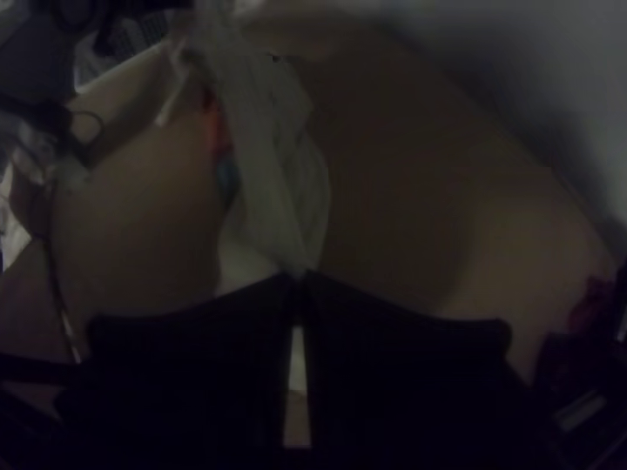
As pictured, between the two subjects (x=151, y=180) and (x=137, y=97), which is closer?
(x=151, y=180)

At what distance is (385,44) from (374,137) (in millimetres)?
281

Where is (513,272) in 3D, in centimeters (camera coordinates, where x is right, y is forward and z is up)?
(26.6, 33.4, -5.8)

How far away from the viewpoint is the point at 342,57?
19.75 inches

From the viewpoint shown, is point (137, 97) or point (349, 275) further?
point (137, 97)

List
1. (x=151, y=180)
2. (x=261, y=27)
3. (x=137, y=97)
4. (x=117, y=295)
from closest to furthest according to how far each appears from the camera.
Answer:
1. (x=117, y=295)
2. (x=151, y=180)
3. (x=137, y=97)
4. (x=261, y=27)

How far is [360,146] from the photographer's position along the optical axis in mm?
411

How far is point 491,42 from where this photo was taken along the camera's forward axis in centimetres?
43.7

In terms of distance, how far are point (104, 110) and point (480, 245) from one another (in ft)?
2.306

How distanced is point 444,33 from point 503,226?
0.472 m

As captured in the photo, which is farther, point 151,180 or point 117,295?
point 151,180

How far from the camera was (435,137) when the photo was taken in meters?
0.419

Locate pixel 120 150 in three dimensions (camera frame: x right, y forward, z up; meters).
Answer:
(-0.327, 0.416, 0.136)

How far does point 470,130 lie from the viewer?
0.429 metres

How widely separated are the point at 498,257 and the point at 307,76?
1.396 ft

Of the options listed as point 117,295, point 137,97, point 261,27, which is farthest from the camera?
point 261,27

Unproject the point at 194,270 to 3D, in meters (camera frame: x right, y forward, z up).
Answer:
(-0.142, 0.339, -0.045)

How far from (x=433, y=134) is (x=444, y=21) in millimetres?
339

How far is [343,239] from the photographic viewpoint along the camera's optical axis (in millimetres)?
355

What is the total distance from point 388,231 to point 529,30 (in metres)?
0.481

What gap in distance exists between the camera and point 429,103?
17.79 inches

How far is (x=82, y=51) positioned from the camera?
622 mm

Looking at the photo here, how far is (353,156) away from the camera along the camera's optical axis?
404 mm
